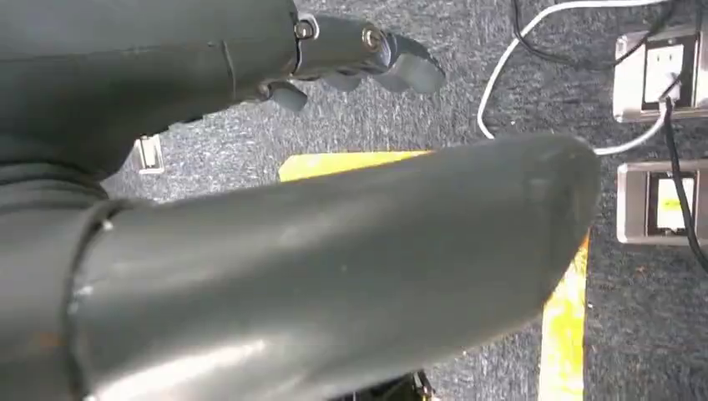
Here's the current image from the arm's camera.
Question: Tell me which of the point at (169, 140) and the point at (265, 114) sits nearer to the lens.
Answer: The point at (265, 114)

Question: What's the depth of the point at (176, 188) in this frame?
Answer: 642 mm

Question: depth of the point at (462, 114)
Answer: 401 mm

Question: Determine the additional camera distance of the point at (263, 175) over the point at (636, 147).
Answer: 208 mm

